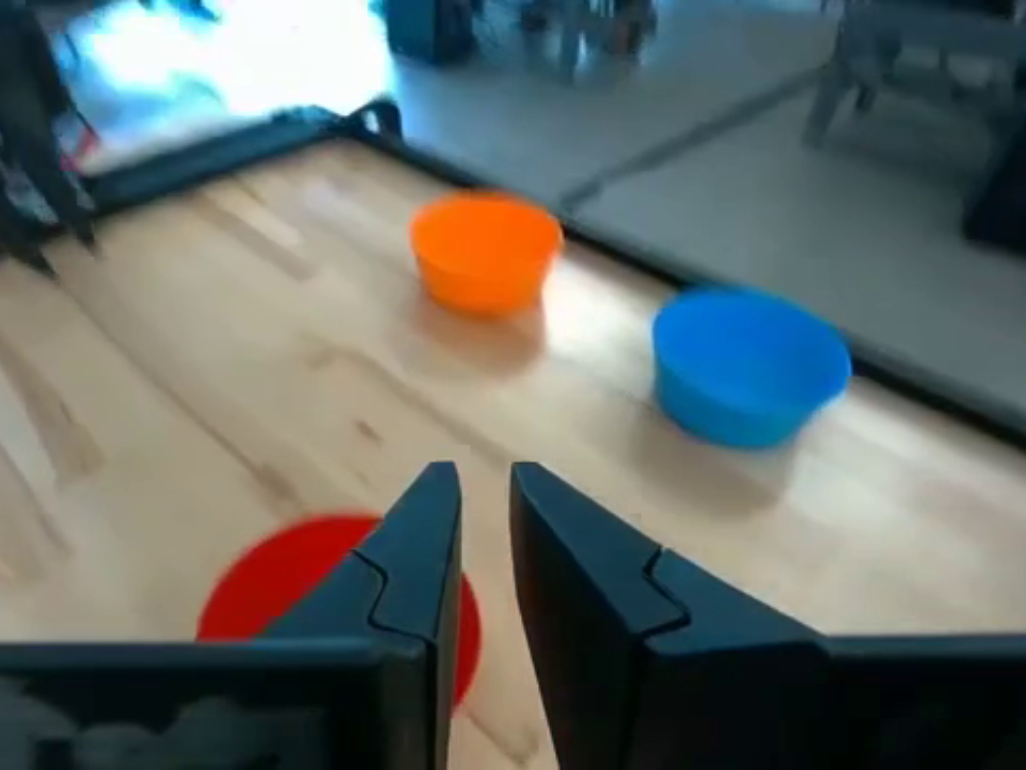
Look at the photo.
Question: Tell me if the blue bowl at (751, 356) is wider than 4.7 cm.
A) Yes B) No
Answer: A

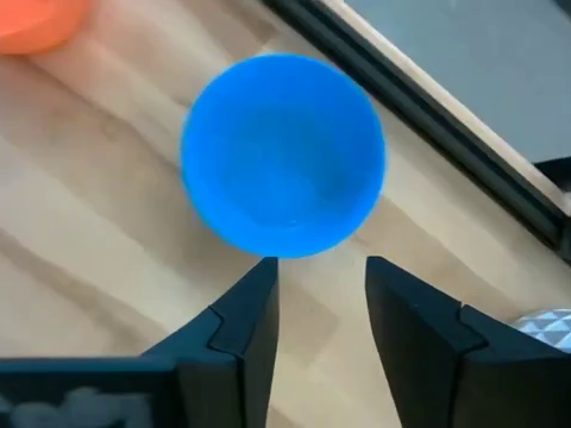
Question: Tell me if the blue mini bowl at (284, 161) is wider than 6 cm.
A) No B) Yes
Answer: B

